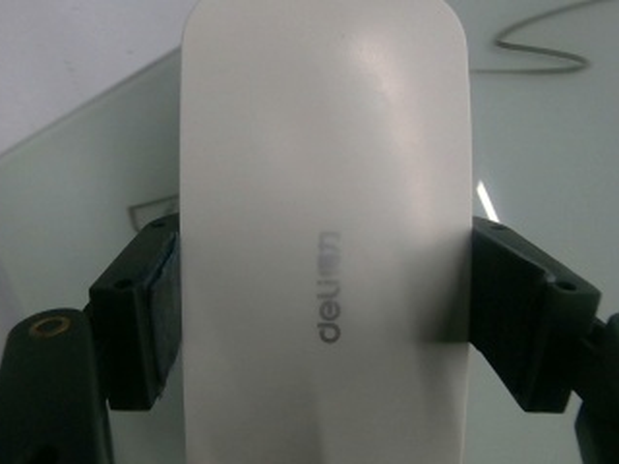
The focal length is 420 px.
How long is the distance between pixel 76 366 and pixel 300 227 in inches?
1.91

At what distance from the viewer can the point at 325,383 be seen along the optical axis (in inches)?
3.53

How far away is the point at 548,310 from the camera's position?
7.4 cm

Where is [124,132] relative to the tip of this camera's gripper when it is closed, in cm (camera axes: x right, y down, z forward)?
(-5.8, -3.8, 1.0)

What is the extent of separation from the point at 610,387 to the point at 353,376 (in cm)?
4.4

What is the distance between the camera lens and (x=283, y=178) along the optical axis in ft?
0.29

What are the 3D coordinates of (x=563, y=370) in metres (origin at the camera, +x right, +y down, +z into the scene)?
(0.045, 0.025, 0.076)

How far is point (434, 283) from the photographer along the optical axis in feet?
0.30

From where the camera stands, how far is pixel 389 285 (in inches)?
3.55

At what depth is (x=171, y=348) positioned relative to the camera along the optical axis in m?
0.08

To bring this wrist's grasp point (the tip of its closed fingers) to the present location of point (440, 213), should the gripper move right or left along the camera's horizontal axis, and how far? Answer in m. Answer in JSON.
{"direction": "right", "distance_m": 0.025}

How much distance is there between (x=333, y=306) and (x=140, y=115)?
0.08 m

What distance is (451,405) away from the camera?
93 mm

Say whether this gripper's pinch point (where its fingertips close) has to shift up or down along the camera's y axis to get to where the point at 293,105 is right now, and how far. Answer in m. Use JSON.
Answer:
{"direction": "up", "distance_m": 0.035}

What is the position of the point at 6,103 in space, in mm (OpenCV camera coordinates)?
(-114, -48, 151)

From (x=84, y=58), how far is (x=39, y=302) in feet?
0.40

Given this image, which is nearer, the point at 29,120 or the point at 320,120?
the point at 320,120

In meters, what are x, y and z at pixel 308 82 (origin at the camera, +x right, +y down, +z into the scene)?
(0.000, -0.031, 0.088)

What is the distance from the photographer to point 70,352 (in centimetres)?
5.9

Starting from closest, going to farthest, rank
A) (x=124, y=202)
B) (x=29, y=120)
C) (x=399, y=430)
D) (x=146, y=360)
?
(x=146, y=360), (x=399, y=430), (x=124, y=202), (x=29, y=120)

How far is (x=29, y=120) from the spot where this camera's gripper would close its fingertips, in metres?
0.13

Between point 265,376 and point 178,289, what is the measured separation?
0.086 ft

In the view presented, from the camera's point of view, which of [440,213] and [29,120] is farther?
[29,120]

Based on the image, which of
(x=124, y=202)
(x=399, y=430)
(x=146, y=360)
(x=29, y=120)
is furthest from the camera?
(x=29, y=120)

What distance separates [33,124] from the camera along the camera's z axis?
15.7 centimetres

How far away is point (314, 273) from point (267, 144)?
0.03 meters

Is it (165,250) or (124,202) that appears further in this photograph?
(124,202)
